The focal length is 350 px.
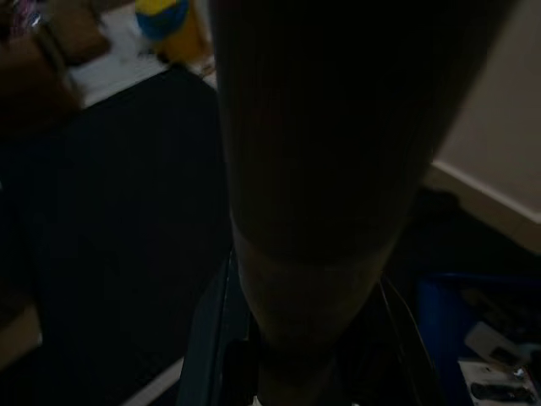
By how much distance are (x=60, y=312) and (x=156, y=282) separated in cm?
24.8

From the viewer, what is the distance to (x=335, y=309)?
61 mm

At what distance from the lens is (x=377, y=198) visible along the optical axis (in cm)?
4.8

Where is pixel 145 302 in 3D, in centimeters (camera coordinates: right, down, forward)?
(-31.7, 24.6, 85.2)

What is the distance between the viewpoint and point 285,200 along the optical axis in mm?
50

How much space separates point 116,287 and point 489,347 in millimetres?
882

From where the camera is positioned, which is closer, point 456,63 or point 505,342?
point 456,63

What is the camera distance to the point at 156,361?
2.529 feet

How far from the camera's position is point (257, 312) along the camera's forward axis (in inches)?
2.61

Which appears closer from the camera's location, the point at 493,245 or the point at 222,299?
the point at 222,299

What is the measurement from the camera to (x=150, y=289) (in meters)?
0.87

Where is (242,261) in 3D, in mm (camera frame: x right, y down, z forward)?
(-6, 10, 61)

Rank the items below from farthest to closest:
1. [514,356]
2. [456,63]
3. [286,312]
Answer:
1. [514,356]
2. [286,312]
3. [456,63]

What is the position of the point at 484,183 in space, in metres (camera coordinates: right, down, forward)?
(0.529, -0.050, 0.861)

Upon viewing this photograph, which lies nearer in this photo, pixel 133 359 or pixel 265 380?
pixel 265 380

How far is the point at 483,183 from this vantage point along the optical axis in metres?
0.87

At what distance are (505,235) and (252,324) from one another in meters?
1.00

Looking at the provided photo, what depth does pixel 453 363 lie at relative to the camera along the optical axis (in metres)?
0.72

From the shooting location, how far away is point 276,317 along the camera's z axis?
0.06 metres

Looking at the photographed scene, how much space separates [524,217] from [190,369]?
3.217 ft

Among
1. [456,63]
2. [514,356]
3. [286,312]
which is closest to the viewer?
[456,63]

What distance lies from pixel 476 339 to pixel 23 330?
1.06 meters

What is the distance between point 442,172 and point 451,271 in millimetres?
266
